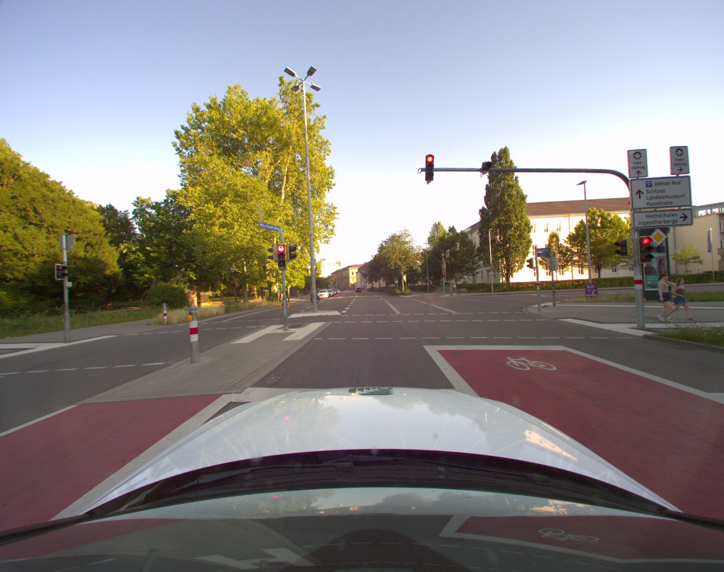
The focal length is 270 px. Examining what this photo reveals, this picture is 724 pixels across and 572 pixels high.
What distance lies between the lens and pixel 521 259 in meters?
39.7

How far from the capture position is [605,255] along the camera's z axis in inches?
1475

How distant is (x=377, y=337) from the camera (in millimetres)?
8111

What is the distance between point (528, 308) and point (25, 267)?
4599 centimetres

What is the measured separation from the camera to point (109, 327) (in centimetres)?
1591

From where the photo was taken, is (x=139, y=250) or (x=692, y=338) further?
(x=139, y=250)

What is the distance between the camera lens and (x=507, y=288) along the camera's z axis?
123ft

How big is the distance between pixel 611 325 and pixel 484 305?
10110 millimetres

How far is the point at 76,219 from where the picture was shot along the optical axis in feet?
93.6

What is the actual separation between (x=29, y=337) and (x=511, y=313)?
2377 centimetres

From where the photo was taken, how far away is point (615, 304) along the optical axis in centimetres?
1623

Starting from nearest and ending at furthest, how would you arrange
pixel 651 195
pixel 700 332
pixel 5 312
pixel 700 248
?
pixel 700 332 → pixel 651 195 → pixel 5 312 → pixel 700 248

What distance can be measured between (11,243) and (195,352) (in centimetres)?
3132

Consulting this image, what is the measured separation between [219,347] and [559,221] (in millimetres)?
61177

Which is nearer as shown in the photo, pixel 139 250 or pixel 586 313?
pixel 586 313

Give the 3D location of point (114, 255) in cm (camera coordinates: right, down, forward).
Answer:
(-2836, -322, 3037)

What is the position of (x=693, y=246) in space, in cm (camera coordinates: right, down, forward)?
(4846, -554, 4015)

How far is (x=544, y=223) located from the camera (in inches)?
2023

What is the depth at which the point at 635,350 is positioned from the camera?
624cm

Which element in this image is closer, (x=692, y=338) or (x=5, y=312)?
(x=692, y=338)

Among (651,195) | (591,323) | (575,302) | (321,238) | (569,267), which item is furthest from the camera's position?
(569,267)

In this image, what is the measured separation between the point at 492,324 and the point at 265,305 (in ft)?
83.3

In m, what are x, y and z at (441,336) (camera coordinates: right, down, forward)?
(2.22, 1.54, 8.11)
